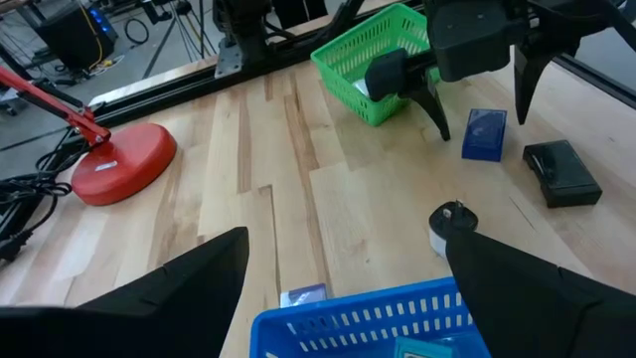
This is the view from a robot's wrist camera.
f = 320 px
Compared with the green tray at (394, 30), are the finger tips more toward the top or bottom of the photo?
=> bottom
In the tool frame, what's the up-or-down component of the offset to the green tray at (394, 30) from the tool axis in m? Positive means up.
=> +0.101
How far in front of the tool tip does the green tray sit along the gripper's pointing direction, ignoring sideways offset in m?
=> 0.391
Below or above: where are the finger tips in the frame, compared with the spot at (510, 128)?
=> below
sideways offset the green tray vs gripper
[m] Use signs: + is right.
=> +0.089
